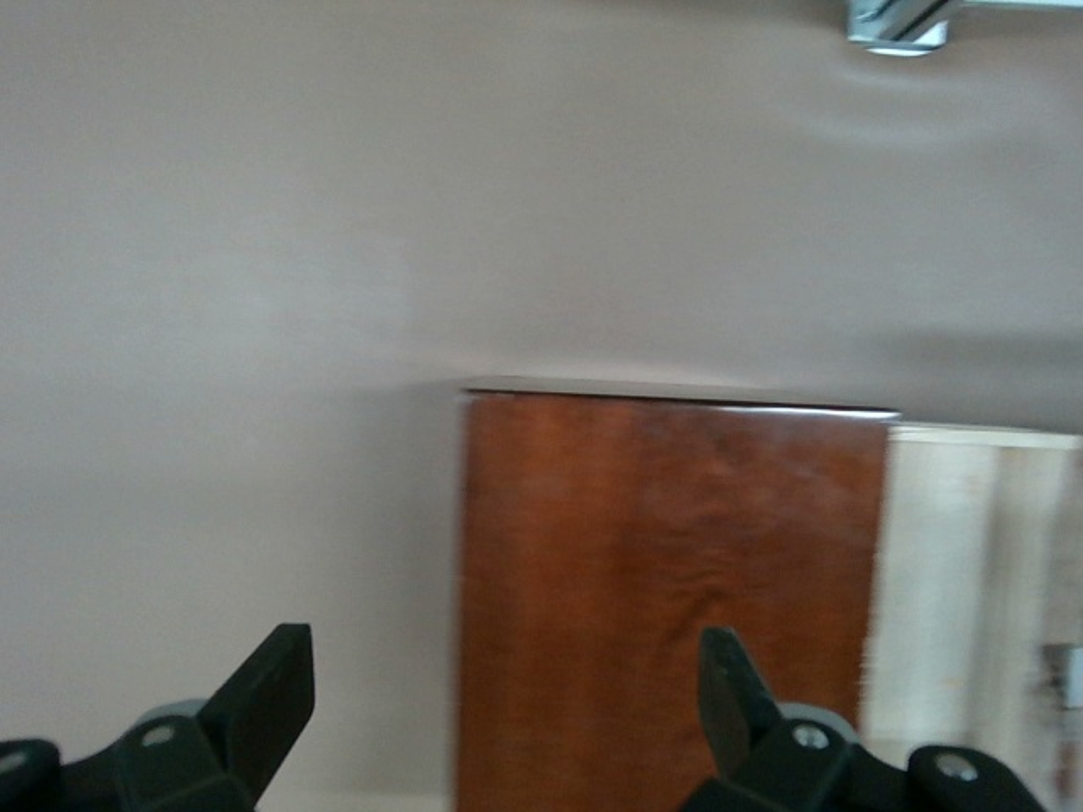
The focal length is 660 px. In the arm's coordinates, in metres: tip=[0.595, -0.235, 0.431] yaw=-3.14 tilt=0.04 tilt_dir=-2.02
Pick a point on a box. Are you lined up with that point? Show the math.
Box: at (667, 592)
Where the gripper would land: (524, 496)
Gap right in the picture ≈ 0.085 m
Gap up in the picture ≈ -0.061 m
Picture right, in the arm's axes = (cos(yaw), sin(yaw)) = (cos(-3.14), sin(-3.14)) = (-1.000, -0.002)
Picture up, in the arm's axes = (-sin(yaw), cos(yaw)) = (0.002, -1.000)
Move = gap right × picture right + gap up × picture up = 0.085 × (-1.000, -0.002) + (-0.061) × (0.002, -1.000) = (-0.085, 0.061) m
New position = tip + move = (0.595, -0.235) + (-0.085, 0.061) = (0.510, -0.174) m
Length of the move = √((-0.085)² + 0.061²) = 0.105 m
Lined up (within 0.02 m)? 0.105 ≥ 0.02, so no
